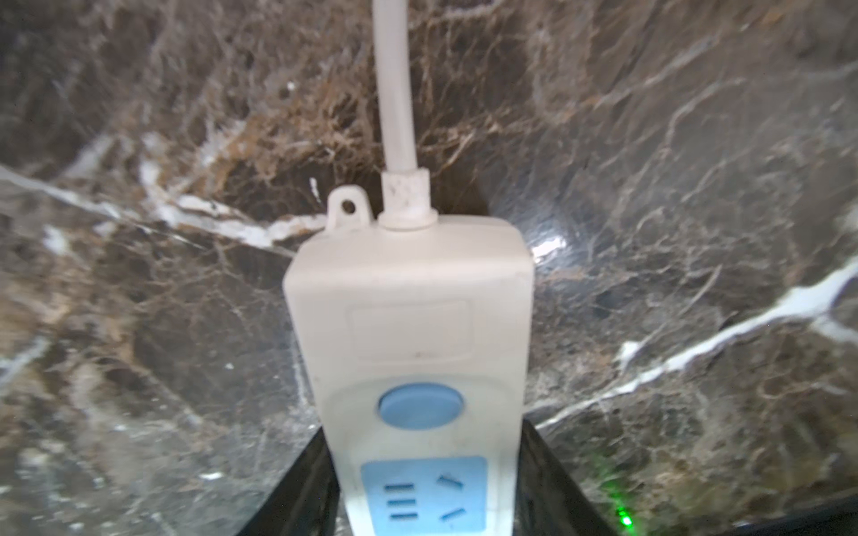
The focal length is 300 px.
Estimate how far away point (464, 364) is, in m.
0.067
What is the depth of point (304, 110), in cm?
8.1
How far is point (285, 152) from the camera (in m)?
0.085
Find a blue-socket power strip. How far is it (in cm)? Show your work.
Location: (427, 496)
Edges: (367, 499), (486, 493)
Span in the image = sqrt((486 - 367)**2 + (499 - 493)**2) = 119 px
Real span ~ 3.3 cm
Depth = focal length * real span / span in the image = 300 * 3.3 / 119 = 8.3 cm
